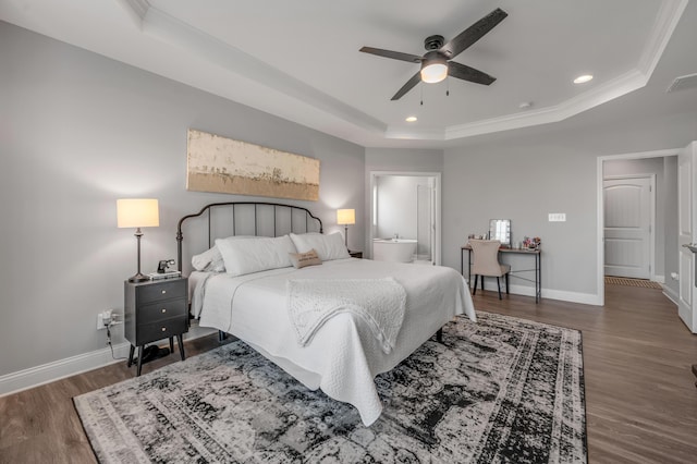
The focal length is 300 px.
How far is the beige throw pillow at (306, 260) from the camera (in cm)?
321.3
